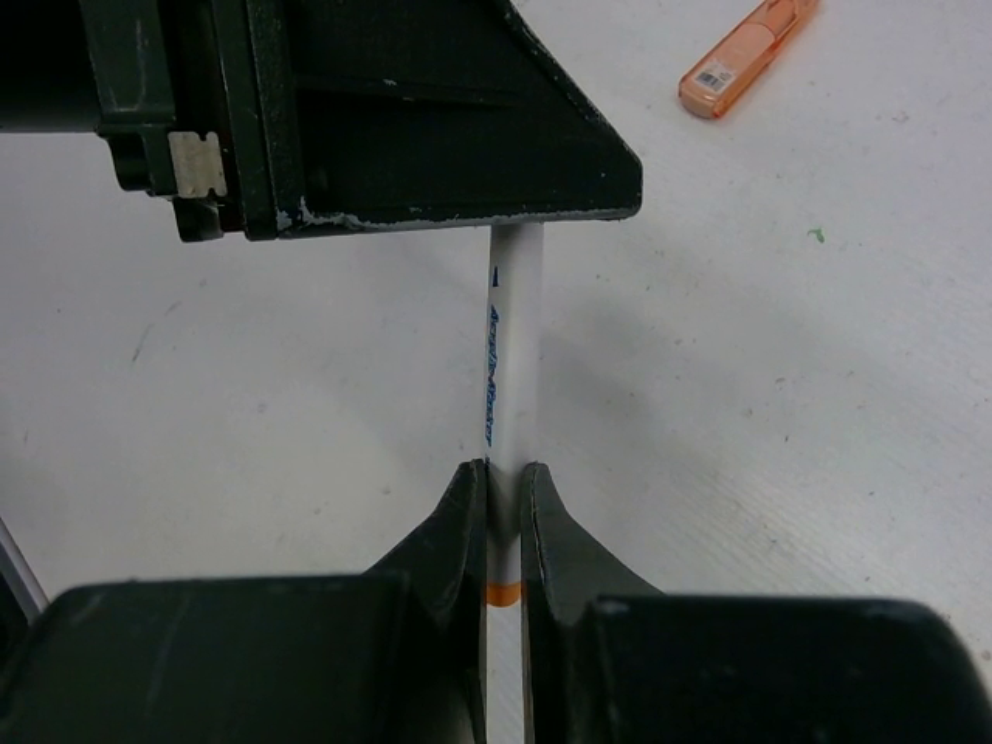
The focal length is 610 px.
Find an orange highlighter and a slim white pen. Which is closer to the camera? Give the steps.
Orange highlighter: at (724, 73), depth ≈ 28.5 cm
Slim white pen: at (515, 248), depth ≈ 13.7 cm
Compare the depths: 13.7 < 28.5
Closer to the camera: slim white pen
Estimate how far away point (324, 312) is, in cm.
31.9
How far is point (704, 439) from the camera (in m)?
0.250
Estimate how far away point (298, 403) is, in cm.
30.7
